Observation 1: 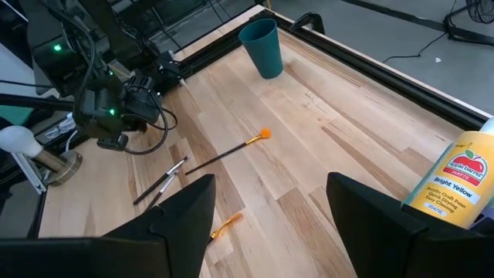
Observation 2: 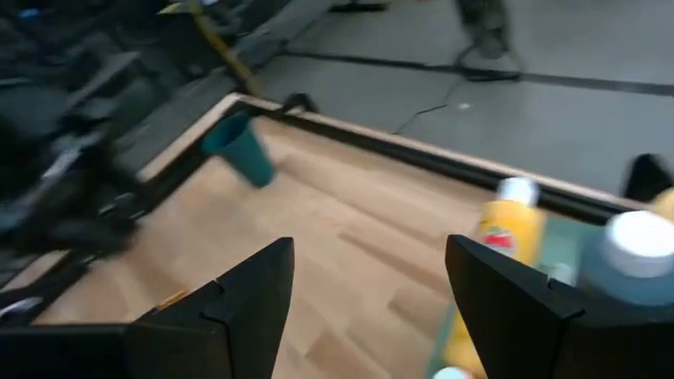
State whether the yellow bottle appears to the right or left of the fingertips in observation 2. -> Right
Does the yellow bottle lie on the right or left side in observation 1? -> Right
